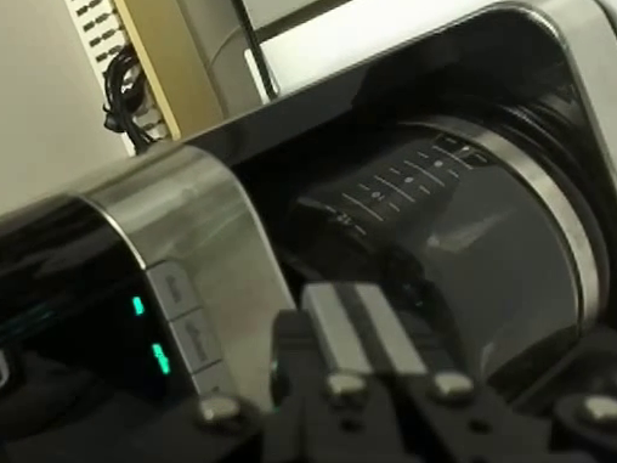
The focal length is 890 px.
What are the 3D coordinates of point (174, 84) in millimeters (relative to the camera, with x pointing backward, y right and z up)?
(-696, -106, 116)

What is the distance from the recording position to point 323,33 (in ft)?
1.847

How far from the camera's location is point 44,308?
0.229 meters

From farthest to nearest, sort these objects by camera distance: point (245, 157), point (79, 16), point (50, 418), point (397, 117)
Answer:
point (79, 16)
point (397, 117)
point (245, 157)
point (50, 418)

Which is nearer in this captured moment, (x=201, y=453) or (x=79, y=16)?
(x=201, y=453)

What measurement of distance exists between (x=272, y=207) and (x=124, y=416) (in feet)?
0.452

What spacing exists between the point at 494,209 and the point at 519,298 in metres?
0.037

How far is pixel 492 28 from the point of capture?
407 mm

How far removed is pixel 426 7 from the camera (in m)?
0.505

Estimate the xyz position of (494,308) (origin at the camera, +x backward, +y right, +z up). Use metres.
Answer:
(-0.356, 0.070, -0.030)

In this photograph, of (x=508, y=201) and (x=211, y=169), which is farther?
(x=508, y=201)

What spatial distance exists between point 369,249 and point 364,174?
0.038 metres

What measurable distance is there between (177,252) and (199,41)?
507mm

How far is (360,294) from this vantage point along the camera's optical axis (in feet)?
0.556

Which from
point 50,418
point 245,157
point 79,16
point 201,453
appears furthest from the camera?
point 79,16

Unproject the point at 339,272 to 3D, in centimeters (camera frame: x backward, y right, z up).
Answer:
(-34.6, 1.1, -1.6)

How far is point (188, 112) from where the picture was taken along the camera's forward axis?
704mm

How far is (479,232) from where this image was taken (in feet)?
1.193

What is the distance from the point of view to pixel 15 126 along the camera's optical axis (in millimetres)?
669

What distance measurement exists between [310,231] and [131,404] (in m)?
0.131

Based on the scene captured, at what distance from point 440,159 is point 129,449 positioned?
0.941 feet

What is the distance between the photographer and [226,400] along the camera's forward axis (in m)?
0.120
